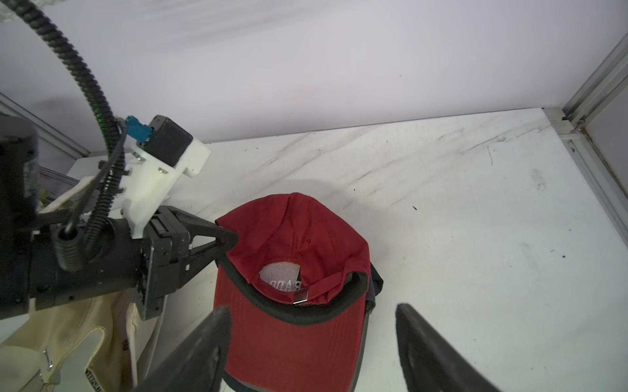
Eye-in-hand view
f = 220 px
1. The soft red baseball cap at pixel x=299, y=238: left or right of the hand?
The soft red baseball cap at pixel x=299, y=238 lies to the gripper's left.
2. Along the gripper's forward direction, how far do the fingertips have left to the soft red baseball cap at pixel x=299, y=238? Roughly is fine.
The along-axis distance from the fingertips to the soft red baseball cap at pixel x=299, y=238 works out to 0.20 m.
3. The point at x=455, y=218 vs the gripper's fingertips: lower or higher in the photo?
In the photo, the point at x=455, y=218 appears higher than the gripper's fingertips.
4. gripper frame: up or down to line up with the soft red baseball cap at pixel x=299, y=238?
In gripper coordinates, pointing straight at the soft red baseball cap at pixel x=299, y=238 requires the gripper to move down.
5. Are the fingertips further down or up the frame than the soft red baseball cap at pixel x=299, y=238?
The fingertips are further down in the frame.
